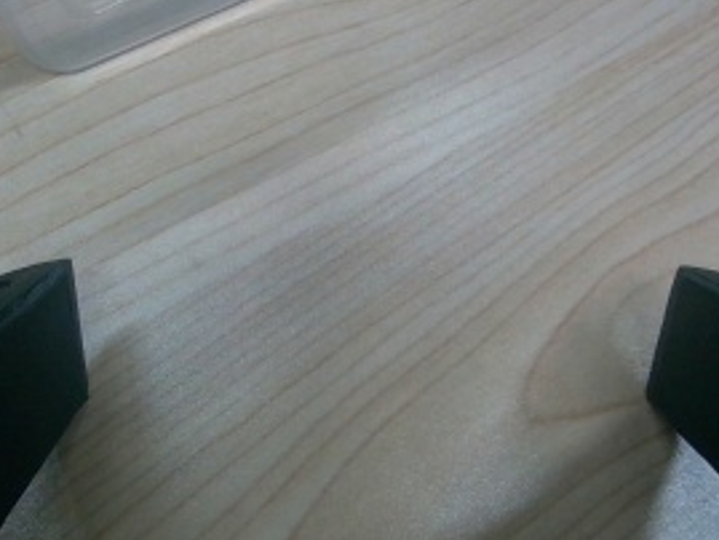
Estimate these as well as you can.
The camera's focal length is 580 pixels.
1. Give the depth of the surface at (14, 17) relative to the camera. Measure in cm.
12.6 cm.
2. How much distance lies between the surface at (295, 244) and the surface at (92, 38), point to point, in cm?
6.9 cm.
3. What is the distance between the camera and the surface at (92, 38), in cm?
12.5 cm.
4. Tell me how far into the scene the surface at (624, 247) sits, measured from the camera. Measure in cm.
11.4 cm.
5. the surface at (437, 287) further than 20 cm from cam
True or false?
False.
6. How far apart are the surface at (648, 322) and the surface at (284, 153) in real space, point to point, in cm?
7.5 cm.
